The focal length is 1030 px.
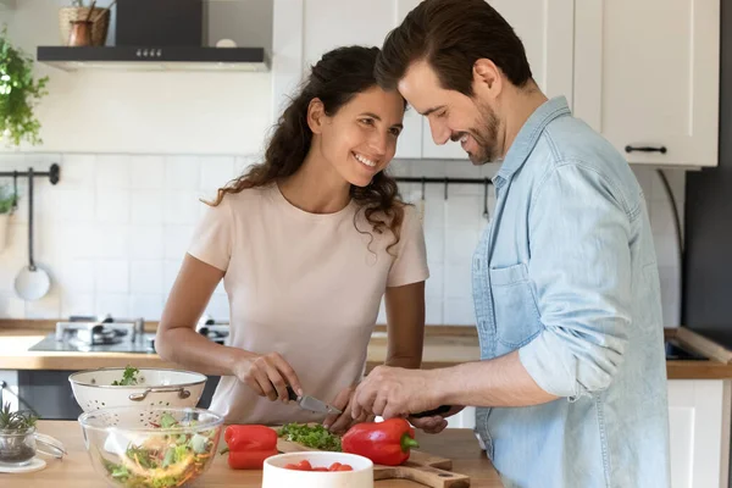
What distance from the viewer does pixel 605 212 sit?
1.50 m

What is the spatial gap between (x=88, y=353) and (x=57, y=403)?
186 millimetres

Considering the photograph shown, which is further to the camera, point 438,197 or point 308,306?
point 438,197

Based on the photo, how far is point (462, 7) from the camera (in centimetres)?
170

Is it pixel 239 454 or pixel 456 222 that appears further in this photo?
pixel 456 222

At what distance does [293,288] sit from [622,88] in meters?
1.63

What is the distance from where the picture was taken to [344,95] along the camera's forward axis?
221 centimetres

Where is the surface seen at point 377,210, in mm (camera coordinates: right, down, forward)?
(26, -76, 2326)

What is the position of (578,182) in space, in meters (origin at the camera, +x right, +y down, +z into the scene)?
(0.32, -0.09, 1.53)

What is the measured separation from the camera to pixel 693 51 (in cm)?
340

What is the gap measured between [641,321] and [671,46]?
1.99m

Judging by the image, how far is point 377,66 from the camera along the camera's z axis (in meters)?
1.87

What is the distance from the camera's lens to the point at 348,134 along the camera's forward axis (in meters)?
2.18

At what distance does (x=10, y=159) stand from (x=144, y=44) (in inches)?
27.5

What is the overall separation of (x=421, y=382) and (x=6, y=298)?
250cm

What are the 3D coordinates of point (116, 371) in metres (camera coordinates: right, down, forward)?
(-0.46, 0.24, 1.91)

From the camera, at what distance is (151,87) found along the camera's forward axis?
3699 millimetres

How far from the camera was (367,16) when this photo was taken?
337cm

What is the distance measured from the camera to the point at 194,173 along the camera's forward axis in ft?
12.3

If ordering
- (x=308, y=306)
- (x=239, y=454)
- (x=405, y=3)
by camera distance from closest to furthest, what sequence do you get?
1. (x=239, y=454)
2. (x=308, y=306)
3. (x=405, y=3)

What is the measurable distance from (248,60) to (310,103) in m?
1.09

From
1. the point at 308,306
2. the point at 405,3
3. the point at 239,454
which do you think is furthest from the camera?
the point at 405,3
